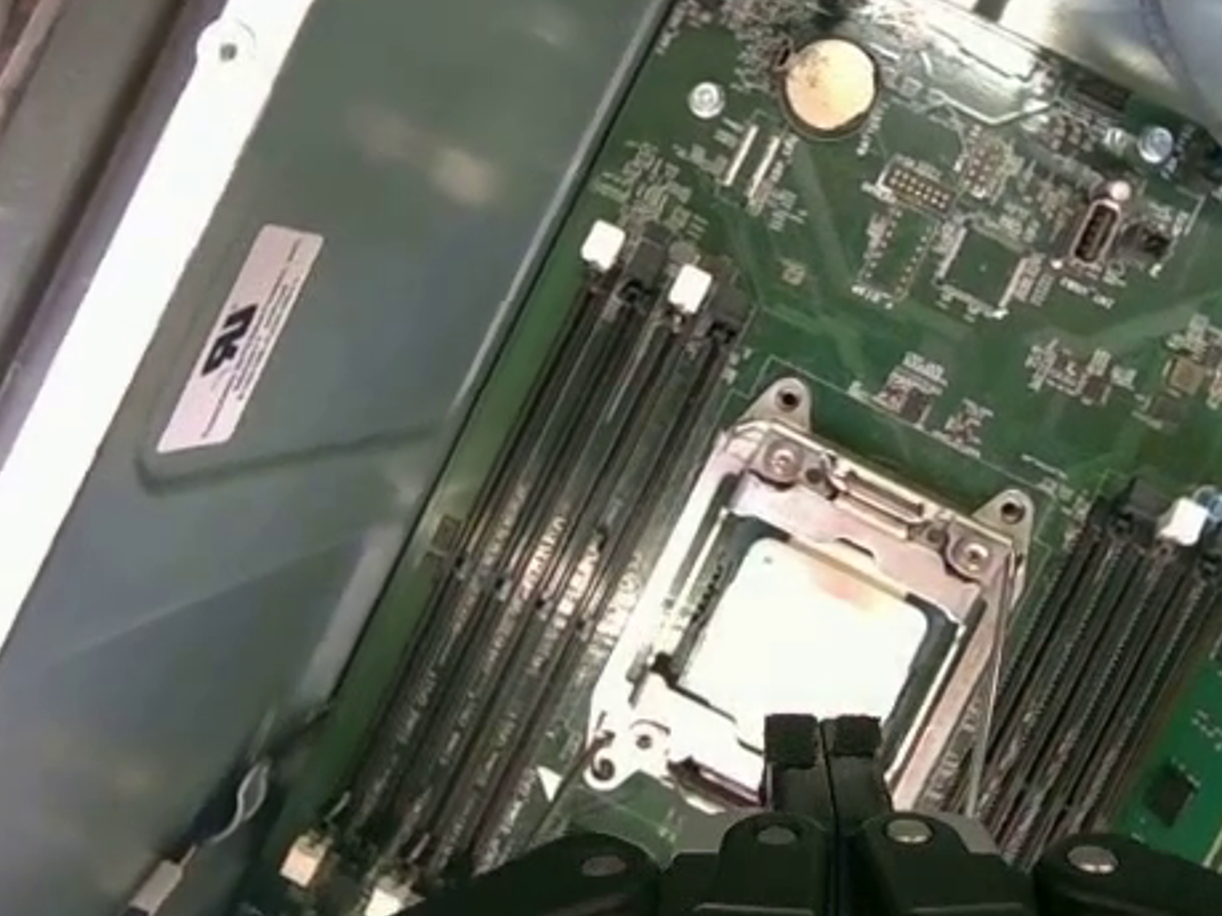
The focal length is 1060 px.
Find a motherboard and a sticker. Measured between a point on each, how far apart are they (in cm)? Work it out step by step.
Motherboard: at (917, 398), depth ≈ 23.6 cm
Sticker: at (238, 350), depth ≈ 12.9 cm
Difference in the image plane ≈ 10.0 cm
Depth difference = 23.6 - 12.9 = 10.7 cm
Total distance = √(difference in the image plane² + depth difference²) = √(10.0² + 10.7²) = 14.6 cm
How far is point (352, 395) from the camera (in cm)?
17.3
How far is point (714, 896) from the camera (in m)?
0.100
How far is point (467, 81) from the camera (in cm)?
15.5
